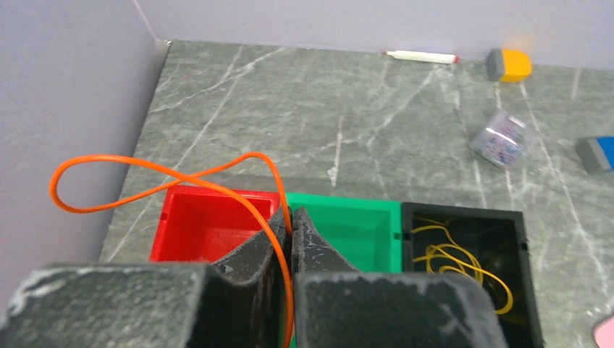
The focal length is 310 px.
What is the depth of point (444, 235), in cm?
36.9
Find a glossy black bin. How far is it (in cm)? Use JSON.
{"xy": [486, 231], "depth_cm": 34.8}
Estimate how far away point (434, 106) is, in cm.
44.3
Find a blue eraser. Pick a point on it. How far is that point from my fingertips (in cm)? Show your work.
Where the fingertips would meet: at (293, 212), depth ≈ 14.9 cm
Blue eraser: at (594, 148), depth ≈ 39.1 cm
Ahead = object depth - fingertip depth = 39.1 - 14.9 = 24.2 cm
Right of the fingertips ≈ 37.1 cm
Down from the fingertips ≈ -5.2 cm
Straight-line distance = sqrt(ahead^2 + right^2 + down^2) = sqrt(24.2^2 + 37.1^2 + (-5.2)^2) = 44.6 cm
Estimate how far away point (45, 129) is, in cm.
32.1
